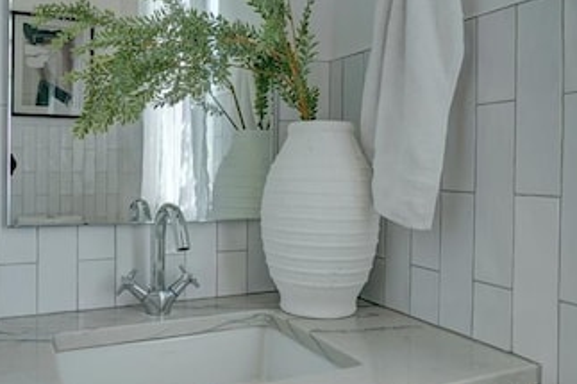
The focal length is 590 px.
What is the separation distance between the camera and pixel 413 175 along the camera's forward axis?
1039 mm

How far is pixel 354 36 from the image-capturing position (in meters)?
1.40

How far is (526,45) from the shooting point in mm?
999

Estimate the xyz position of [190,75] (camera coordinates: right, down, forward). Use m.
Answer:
(-0.19, -0.22, 1.08)

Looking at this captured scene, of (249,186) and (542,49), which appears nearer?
(542,49)

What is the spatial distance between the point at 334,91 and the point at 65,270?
2.51 feet

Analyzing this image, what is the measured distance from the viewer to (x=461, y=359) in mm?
1006

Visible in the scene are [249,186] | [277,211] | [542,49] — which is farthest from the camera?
[249,186]

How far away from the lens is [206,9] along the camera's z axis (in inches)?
51.4

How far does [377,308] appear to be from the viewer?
1.34m

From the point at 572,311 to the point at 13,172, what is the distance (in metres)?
1.01

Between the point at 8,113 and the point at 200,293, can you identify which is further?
the point at 200,293

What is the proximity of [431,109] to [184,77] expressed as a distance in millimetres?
446

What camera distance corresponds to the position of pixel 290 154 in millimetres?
1170

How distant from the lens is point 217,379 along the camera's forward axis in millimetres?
1204

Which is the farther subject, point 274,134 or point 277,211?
point 274,134

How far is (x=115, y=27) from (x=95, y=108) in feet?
0.51

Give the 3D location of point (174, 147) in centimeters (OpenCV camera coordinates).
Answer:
(-26, -10, 129)

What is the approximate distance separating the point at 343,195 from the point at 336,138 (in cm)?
12

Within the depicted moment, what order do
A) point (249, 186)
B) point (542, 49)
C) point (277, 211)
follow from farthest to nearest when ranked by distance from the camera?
point (249, 186), point (277, 211), point (542, 49)

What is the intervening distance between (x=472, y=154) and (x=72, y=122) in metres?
0.79

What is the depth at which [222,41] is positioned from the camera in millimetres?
1085

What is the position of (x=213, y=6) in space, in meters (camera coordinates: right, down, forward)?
(-0.17, -0.43, 1.31)
